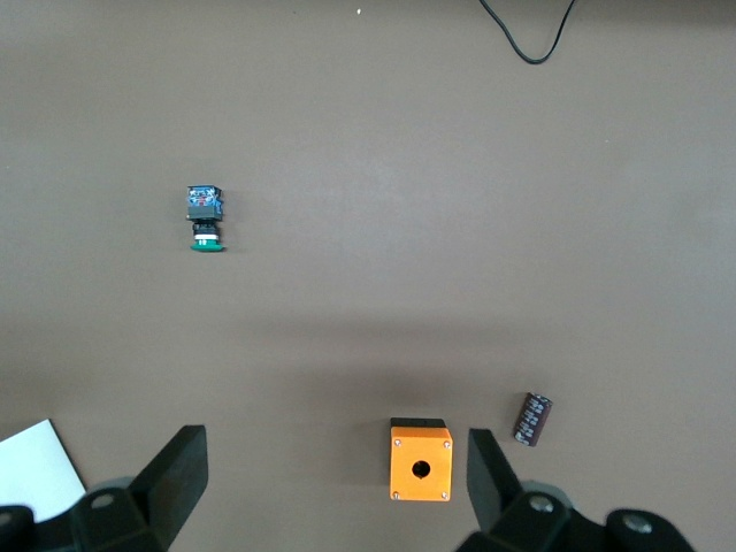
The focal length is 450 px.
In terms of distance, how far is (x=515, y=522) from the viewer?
0.324 ft

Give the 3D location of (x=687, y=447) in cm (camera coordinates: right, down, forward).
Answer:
(42.3, 22.8, 59.0)

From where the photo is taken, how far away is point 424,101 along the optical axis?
55.9cm

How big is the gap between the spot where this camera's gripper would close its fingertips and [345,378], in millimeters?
427

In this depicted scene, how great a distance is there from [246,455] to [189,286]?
0.237 m

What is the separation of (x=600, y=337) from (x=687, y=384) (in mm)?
134

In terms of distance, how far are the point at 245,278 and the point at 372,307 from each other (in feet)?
0.550

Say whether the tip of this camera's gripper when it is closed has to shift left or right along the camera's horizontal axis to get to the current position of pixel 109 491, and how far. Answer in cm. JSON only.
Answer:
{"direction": "left", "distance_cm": 5.4}

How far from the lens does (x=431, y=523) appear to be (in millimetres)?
598

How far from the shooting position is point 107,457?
0.592 metres

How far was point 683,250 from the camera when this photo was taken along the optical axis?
57.1cm

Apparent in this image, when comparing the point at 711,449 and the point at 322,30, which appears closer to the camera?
the point at 322,30

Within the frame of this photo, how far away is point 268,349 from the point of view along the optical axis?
0.581 metres

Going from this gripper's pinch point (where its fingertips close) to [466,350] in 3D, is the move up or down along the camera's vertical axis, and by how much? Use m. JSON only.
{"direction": "down", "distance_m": 0.035}

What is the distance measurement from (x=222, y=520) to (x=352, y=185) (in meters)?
0.481

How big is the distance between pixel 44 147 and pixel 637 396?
2.744 feet

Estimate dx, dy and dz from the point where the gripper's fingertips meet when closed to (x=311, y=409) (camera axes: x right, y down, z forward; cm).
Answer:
(-6.8, 11.5, 42.3)

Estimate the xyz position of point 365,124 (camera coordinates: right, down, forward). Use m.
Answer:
(-0.007, -0.193, 0.561)

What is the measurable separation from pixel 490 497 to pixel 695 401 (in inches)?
24.47

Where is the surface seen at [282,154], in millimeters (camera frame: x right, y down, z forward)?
(-113, -156, 564)

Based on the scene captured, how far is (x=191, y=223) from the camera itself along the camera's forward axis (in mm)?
570

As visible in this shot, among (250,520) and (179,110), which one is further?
(250,520)

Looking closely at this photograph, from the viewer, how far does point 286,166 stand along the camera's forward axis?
1.854 feet

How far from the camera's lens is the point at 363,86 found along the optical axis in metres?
0.558
